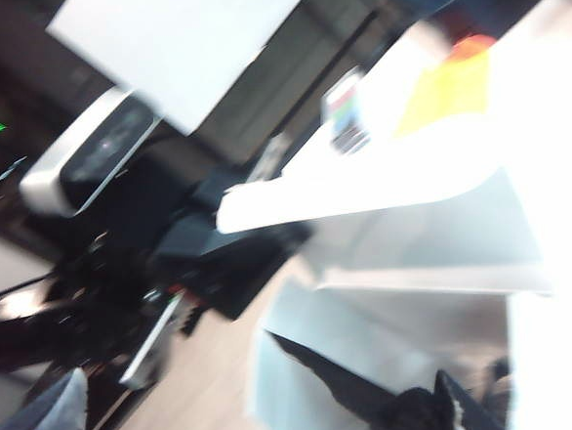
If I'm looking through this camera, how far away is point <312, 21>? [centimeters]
257.3 centimeters.
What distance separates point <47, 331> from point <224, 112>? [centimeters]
The distance is about 258.5 centimeters.
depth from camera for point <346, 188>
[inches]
5.7 inches.
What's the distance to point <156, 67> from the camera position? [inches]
98.8 inches from the camera.
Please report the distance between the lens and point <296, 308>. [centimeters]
I'd estimate 22.3 centimeters.
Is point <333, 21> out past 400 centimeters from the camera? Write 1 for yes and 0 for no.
0
